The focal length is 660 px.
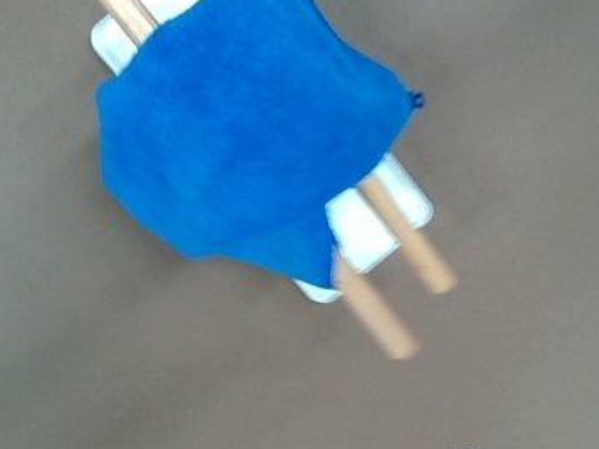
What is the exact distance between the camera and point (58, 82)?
16.31 inches

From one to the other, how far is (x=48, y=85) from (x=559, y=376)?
43.5 cm

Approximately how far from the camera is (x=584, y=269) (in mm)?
505

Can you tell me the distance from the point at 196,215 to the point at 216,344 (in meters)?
0.199

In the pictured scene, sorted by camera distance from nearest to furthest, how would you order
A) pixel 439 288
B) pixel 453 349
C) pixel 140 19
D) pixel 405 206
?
pixel 140 19 < pixel 439 288 < pixel 405 206 < pixel 453 349

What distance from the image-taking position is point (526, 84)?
1.520ft

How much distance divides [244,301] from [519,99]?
24.2 cm

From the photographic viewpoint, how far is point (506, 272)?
49.6 centimetres

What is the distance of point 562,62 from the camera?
464 mm

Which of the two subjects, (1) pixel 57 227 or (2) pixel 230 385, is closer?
(1) pixel 57 227

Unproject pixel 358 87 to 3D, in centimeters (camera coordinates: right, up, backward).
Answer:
(2.7, 6.2, -29.7)

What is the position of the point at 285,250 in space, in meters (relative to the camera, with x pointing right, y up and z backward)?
(-0.007, -0.012, -0.307)

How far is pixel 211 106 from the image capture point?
285 mm

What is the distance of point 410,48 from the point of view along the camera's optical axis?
0.445 metres

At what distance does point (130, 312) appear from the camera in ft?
1.499

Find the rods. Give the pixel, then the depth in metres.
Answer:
[383, 318], 0.349 metres

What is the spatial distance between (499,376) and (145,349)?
27.2 centimetres

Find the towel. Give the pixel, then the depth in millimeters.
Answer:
[242, 133], 288 millimeters

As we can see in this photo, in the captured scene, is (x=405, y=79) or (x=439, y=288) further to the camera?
(x=405, y=79)
